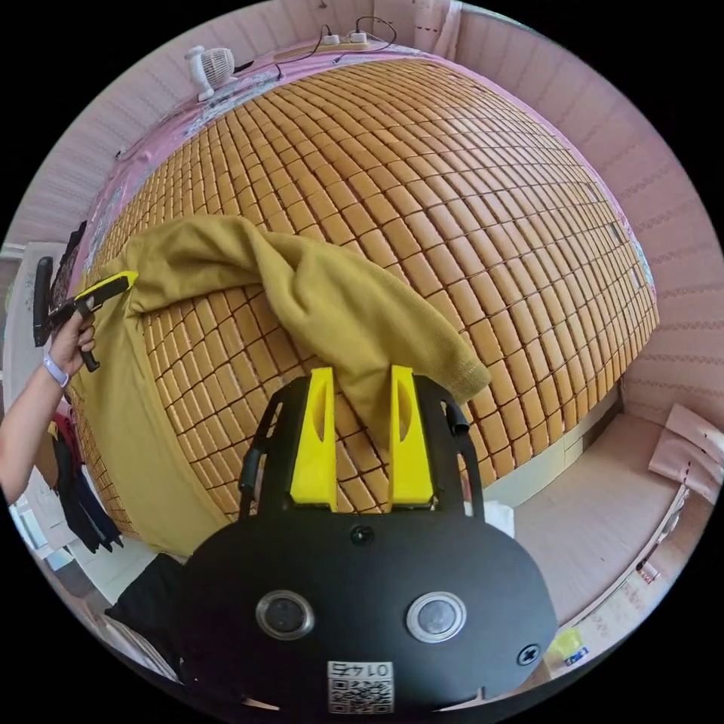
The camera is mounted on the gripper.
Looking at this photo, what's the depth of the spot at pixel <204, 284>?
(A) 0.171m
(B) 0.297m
(A)
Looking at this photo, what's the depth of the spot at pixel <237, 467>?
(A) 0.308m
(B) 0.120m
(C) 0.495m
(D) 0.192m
(D)
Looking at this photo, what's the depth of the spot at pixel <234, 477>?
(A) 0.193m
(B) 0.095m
(A)
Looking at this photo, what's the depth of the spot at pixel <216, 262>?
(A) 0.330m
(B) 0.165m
(B)
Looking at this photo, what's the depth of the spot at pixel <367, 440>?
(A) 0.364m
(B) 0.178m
(B)
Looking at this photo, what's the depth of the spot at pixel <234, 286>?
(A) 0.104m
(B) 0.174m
(B)
